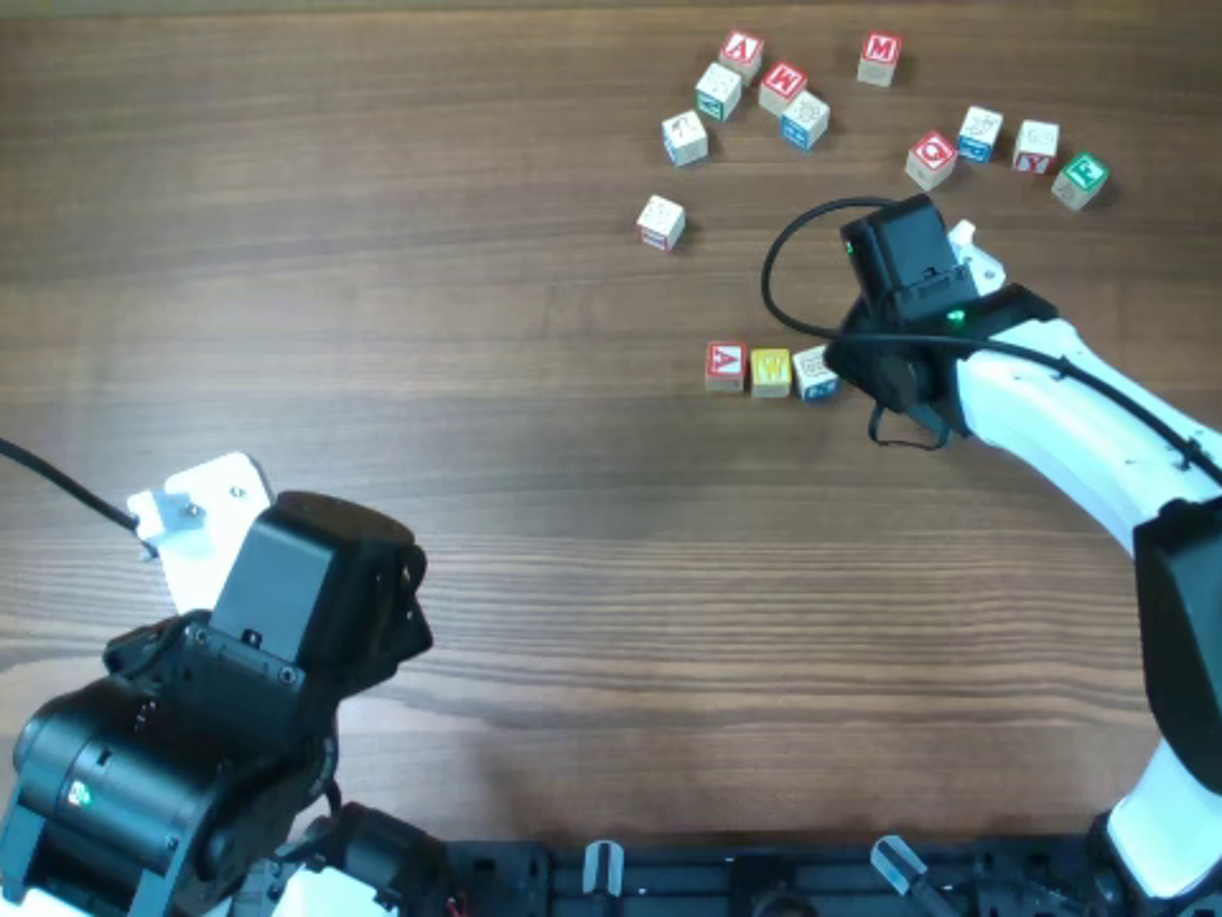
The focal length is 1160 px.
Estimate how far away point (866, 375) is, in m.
0.822
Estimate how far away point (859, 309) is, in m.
0.819
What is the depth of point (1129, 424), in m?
0.529
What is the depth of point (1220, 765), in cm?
47.3
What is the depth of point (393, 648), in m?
0.597
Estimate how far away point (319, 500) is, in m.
0.484
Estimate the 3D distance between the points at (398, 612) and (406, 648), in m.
0.020
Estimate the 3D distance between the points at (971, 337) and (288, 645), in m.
0.381
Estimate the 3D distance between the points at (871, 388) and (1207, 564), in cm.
38.9
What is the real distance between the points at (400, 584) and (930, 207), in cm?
37.4
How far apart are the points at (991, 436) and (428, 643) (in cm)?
31.7
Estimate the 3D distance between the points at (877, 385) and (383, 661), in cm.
40.4
